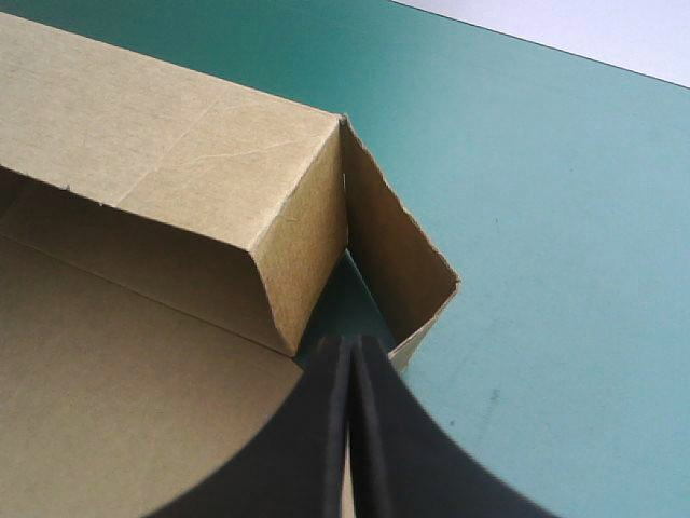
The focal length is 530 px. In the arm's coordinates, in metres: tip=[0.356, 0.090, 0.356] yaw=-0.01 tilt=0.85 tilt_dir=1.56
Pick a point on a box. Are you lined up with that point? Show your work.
Box: pixel (149, 256)
Where the gripper would land if lowered straight down: (338, 471)
Error right in the image: about -0.156 m
Error up in the image: about 0.153 m
Image right, in the arm's axes = (cos(yaw), sin(yaw)) = (cos(-0.01), sin(-0.01)) = (1.000, -0.010)
Image up, in the arm's axes = (-sin(yaw), cos(yaw)) = (0.010, 1.000)
Move = error right * image right + error up * image up = -0.156 * (1.000, -0.010) + 0.153 * (0.010, 1.000) = (-0.154, 0.155) m
New position = tip + move = (0.356, 0.090) + (-0.154, 0.155) = (0.202, 0.245) m
Length of the move = sqrt((-0.154)^2 + 0.155^2) = 0.218 m
Lined up (within 0.02 m)? 0.218 >= 0.02, so no
